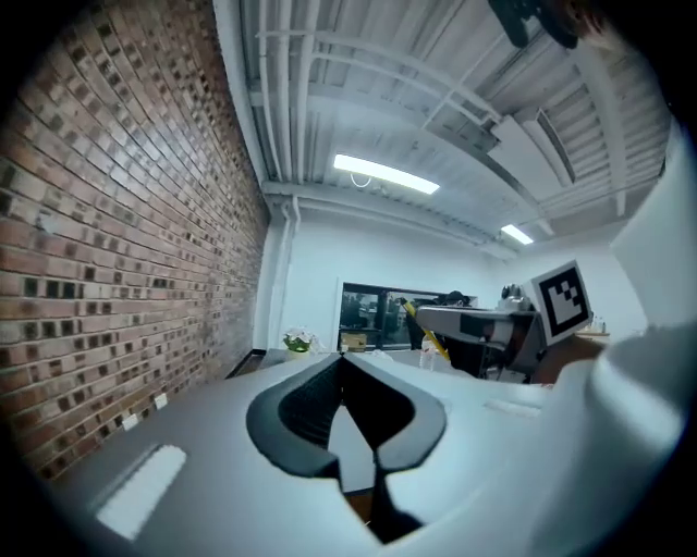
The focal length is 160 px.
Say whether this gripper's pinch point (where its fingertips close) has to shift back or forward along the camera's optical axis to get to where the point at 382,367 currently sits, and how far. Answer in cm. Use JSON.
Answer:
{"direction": "back", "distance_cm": 3.0}

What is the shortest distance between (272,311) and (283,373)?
2.412 metres

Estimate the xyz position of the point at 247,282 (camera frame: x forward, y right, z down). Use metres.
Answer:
(2.011, -1.241, 0.087)

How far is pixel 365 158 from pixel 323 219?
1526mm

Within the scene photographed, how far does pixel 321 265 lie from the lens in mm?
2687

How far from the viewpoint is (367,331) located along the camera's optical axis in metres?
2.891

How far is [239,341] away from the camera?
1.789m

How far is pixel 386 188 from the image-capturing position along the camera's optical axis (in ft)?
8.211

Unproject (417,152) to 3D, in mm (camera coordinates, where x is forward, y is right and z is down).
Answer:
(1691, 960, -1559)

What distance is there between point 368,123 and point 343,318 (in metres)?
2.782

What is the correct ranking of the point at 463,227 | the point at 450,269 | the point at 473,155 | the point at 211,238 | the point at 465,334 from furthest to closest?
the point at 450,269 > the point at 463,227 > the point at 473,155 > the point at 211,238 > the point at 465,334

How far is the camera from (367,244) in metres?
2.907

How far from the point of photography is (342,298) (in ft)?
9.258

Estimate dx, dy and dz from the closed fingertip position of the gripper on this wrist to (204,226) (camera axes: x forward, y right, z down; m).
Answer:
(0.817, -0.963, -0.395)

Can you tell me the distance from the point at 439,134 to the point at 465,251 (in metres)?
3.048

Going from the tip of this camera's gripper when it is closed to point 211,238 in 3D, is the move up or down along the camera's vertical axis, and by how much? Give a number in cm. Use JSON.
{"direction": "up", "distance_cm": 33.7}

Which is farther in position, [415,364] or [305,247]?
[305,247]

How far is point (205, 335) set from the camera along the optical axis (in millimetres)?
1054

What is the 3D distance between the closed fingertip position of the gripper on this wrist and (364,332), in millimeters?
2962

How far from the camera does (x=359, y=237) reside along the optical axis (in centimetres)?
289.4

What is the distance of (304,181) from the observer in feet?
8.422

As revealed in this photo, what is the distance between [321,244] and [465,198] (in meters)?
2.624

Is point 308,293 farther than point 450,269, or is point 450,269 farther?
point 450,269

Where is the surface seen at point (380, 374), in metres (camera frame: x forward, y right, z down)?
(0.072, 0.019, 0.049)

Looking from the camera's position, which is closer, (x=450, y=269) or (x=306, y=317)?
(x=306, y=317)

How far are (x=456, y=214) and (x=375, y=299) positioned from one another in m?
2.378

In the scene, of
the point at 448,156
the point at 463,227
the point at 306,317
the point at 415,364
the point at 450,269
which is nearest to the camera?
the point at 415,364
